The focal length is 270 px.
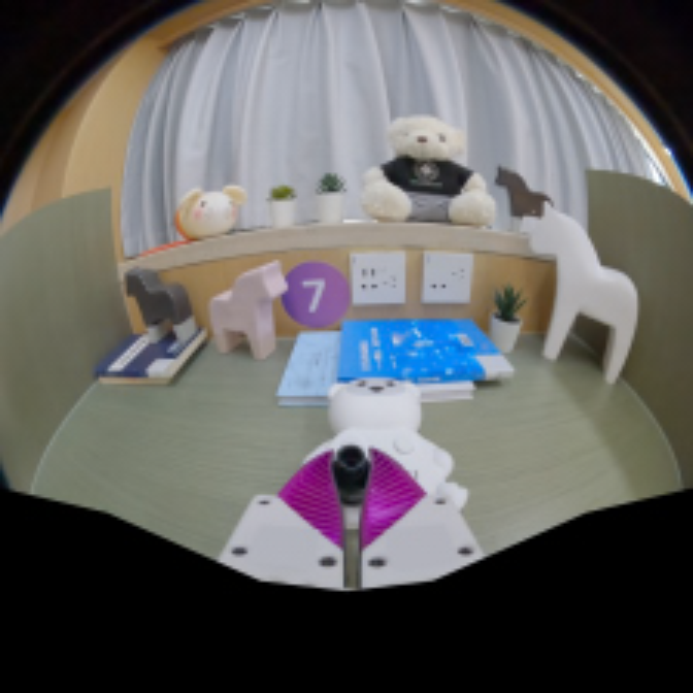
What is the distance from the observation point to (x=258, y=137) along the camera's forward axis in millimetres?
646

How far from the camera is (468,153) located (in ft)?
2.200

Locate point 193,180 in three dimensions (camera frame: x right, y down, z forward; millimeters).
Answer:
(-480, -514, 620)

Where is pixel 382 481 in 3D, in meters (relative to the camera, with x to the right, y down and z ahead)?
(0.016, 0.060, 0.110)

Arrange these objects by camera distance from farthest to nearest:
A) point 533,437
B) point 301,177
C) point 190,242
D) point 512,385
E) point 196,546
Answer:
1. point 301,177
2. point 190,242
3. point 512,385
4. point 533,437
5. point 196,546

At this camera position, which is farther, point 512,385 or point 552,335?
point 552,335

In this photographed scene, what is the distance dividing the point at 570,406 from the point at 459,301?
0.258 m

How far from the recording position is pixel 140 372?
34.3 cm

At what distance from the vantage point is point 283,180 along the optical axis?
773 millimetres

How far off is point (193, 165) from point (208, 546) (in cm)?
93.0

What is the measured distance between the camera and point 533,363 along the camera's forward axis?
368mm

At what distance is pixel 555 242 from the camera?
0.307 meters

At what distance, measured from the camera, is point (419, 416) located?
0.781ft

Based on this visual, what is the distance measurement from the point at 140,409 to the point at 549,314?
750mm

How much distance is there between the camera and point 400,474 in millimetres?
113

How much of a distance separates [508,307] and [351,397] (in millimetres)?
324

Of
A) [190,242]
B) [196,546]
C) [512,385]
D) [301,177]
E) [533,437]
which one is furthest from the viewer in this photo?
[301,177]

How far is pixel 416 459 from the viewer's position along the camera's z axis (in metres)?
0.196

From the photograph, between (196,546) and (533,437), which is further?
(533,437)

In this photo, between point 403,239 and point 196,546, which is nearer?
point 196,546

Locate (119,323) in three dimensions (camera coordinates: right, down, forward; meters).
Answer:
(-0.519, -0.051, 0.445)

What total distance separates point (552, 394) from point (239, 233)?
1.804ft

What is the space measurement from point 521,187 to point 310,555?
630mm
